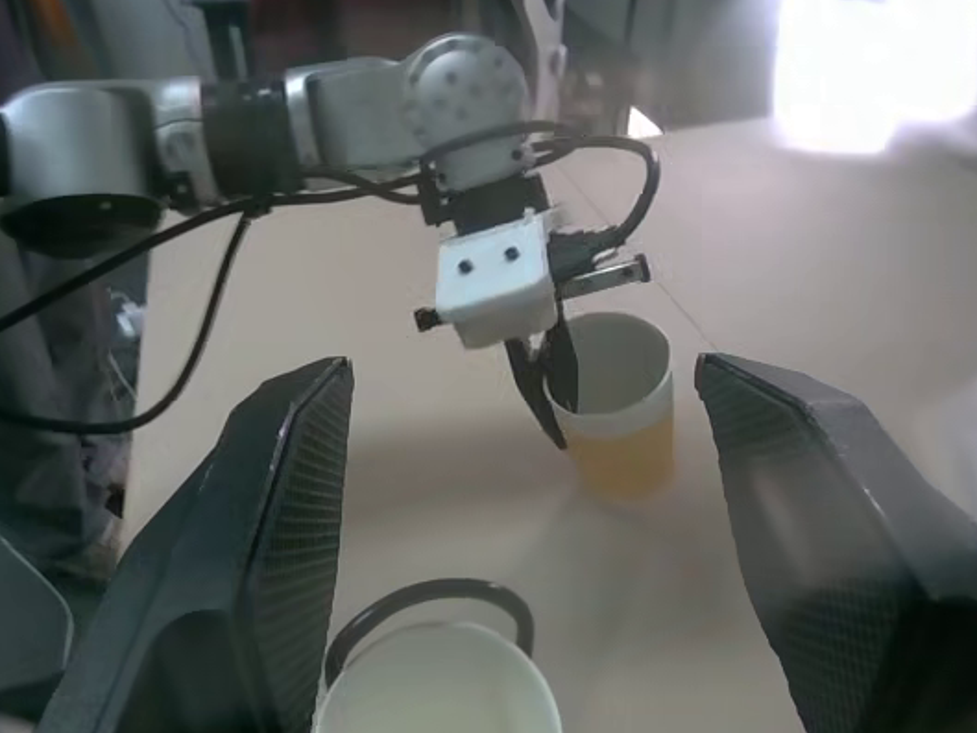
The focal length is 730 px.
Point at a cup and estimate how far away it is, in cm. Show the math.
Pixel: (619, 431)
Edges: (553, 406), (673, 406)
Size in pixels = 673 − 553 = 120 px
Real size ≈ 5.9 cm
Distance = focal length × real size / size in pixels = 730 × 5.9 / 120 = 35.9 cm
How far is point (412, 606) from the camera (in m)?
0.354
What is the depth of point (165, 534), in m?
0.064
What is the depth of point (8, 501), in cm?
98.9
